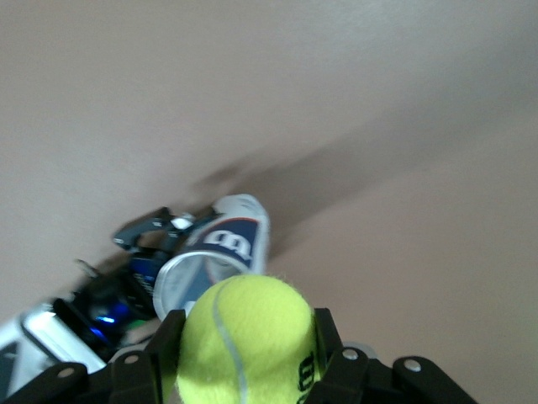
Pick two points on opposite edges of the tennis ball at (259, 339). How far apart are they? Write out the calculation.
Real size ≈ 5.5 cm
Endpoints: (181, 339), (316, 339)
Apparent size = 316 - 181 = 135 px
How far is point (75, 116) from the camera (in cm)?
40.4
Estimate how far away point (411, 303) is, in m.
0.465
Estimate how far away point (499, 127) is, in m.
0.379
